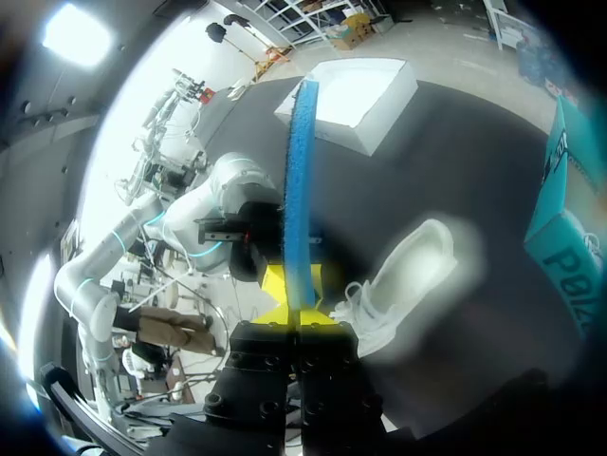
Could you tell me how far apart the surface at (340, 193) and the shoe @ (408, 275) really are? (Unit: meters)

0.261 m

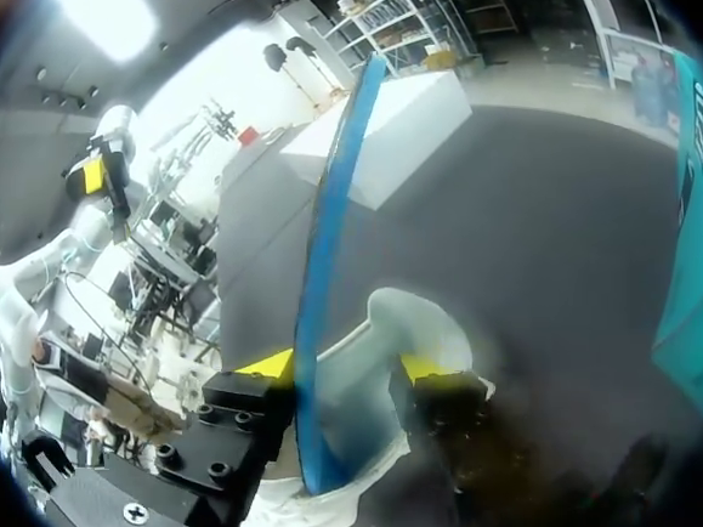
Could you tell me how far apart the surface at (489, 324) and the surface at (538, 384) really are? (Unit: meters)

0.070 m

